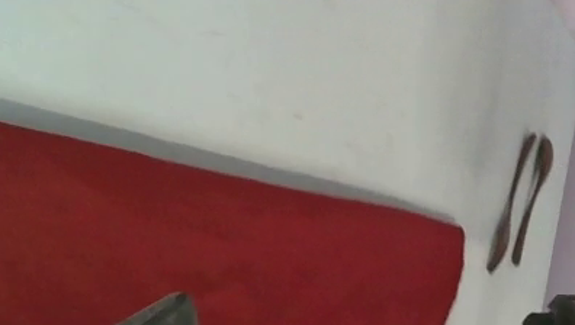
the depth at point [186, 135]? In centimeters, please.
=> 30.6 cm
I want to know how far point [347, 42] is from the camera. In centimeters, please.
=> 40.0 cm
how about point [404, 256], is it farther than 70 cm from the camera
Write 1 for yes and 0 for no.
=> 0
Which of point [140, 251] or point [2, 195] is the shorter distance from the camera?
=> point [2, 195]
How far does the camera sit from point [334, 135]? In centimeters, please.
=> 39.6 cm
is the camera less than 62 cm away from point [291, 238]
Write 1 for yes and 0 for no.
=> 1
